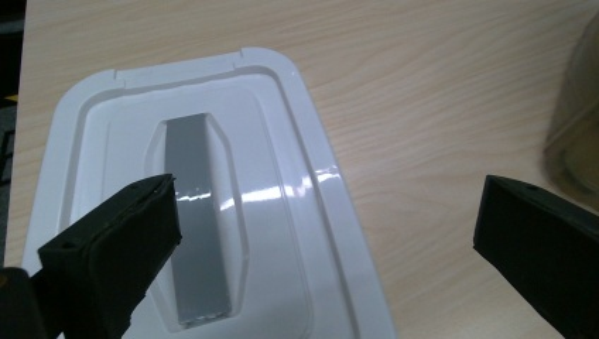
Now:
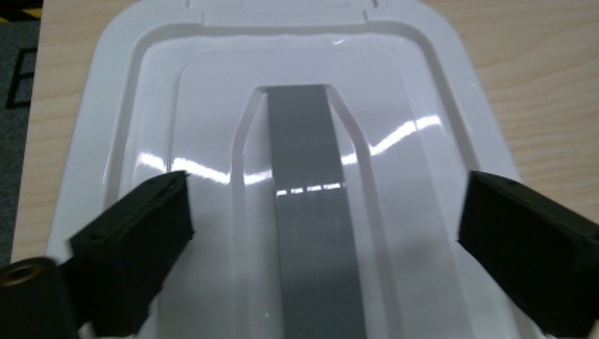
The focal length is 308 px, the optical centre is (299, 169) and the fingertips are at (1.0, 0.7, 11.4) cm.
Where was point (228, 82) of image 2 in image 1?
[142, 122]
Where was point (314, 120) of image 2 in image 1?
[195, 138]
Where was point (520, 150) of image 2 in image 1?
[344, 136]
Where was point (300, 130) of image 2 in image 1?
[184, 145]
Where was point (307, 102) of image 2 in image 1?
[192, 126]
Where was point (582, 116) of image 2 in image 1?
[390, 106]
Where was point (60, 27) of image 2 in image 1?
[31, 104]
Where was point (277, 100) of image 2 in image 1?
[173, 128]
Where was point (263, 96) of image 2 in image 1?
[164, 127]
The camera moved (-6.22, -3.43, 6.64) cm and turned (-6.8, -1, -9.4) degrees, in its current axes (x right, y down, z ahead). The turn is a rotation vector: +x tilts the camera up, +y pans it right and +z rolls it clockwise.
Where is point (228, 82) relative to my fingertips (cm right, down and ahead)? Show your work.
Match in image 1: (142, 122)
Lens distortion: small
Corrected for the turn = (142, 122) rotated by (6.8, 1, 9.4) degrees = (157, 59)
Parallax in x = 157 − 228 = -71 px
Pixels from centre = 157 − 299 = -142 px
Depth = (focal length × move right − pixels from centre × move ahead) ÷ parallax = (308 × (-6.22) − (-142) × 6.64) ÷ (-71) = (-1915.76 − (-942.88)) ÷ (-71) = -972.88 ÷ (-71) = 13.7 cm
Right of the camera = (x − centre x) × depth ÷ focal length = (228 − 299) × 13.7 ÷ 308 = -3.2 cm
Down from the camera = (y − centre y) × depth ÷ focal length = (82 − 169) × 13.7 ÷ 308 = -3.9 cm
Offset = (right, down, depth) − fingertips = (-3.2, -3.9, 13.7) − (1.0, 0.7, 11.4) = (-4.2, -4.6, 2.3) cm
Between the fingers? no
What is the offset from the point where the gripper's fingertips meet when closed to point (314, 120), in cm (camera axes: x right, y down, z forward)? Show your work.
Match in image 1: (195, 138)
Lens distortion: small
Corrected for the turn = (195, 138) rotated by (6.8, 1, 9.4) degrees = (208, 84)
Parallax in x = 208 − 314 = -106 px
Pixels from centre = 208 − 299 = -91 px
Depth = (focal length × move right − pixels from centre × move ahead) ÷ parallax = (308 × (-6.22) − (-91) × 6.64) ÷ (-106) = (-1915.76 − (-604.24)) ÷ (-106) = -1311.52 ÷ (-106) = 12.4 cm
Right of the camera = (x − centre x) × depth ÷ focal length = (314 − 299) × 12.4 ÷ 308 = 0.6 cm
Down from the camera = (y − centre y) × depth ÷ focal length = (120 − 169) × 12.4 ÷ 308 = -2.0 cm
Offset = (right, down, depth) − fingertips = (0.6, -2.0, 12.4) − (1.0, 0.7, 11.4) = (-0.4, -2.7, 1.0) cm
Between the fingers? no
